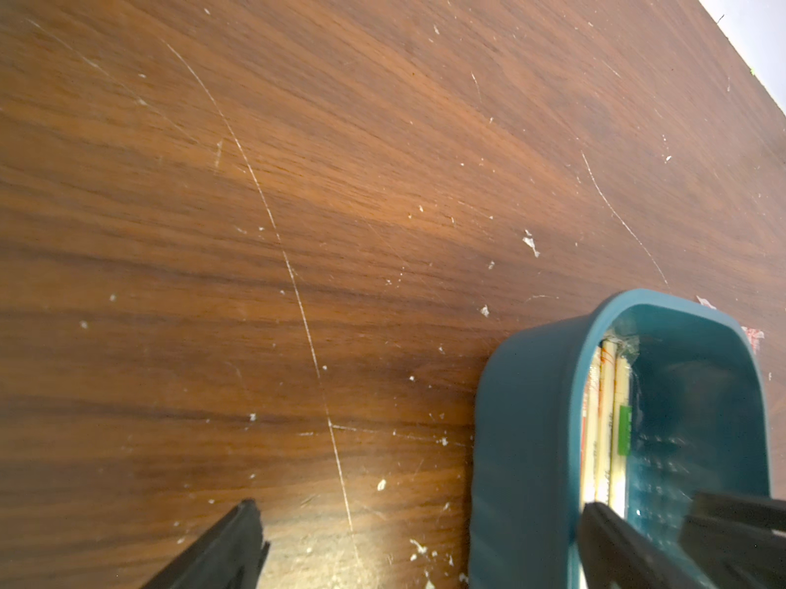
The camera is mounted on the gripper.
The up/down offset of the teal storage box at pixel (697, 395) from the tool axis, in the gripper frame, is 4 centimeters down.
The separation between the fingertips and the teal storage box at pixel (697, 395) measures 20 centimeters.
